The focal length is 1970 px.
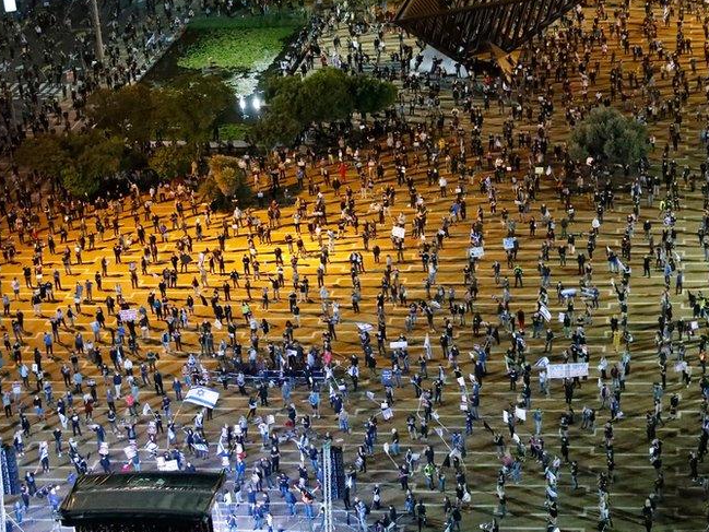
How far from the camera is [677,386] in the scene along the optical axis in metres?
76.8

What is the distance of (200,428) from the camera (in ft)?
246

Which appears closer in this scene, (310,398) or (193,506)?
(193,506)

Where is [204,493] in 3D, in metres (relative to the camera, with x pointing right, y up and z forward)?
(-4.62, -7.01, 61.03)

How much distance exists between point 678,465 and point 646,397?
5.52 m

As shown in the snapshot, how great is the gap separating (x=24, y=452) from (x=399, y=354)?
1544 cm

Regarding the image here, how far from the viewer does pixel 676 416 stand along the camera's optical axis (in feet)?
244

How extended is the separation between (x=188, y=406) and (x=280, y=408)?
3845 millimetres

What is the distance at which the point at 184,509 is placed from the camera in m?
60.5

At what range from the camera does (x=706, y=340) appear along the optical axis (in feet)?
261

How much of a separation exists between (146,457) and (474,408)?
496 inches

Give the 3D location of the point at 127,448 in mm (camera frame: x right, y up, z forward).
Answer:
(-8507, -6831, 74111)

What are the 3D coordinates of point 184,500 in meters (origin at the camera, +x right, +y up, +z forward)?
(-5.24, -7.22, 60.82)

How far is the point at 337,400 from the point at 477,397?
5448 millimetres

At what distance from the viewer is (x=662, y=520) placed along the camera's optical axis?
67.9 m

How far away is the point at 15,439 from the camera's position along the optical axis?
75.7m

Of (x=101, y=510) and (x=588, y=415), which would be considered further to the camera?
(x=588, y=415)

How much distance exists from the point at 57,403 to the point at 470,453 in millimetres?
17070

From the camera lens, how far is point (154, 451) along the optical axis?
74.0 meters

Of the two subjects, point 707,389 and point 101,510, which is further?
point 707,389

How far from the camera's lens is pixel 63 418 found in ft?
254
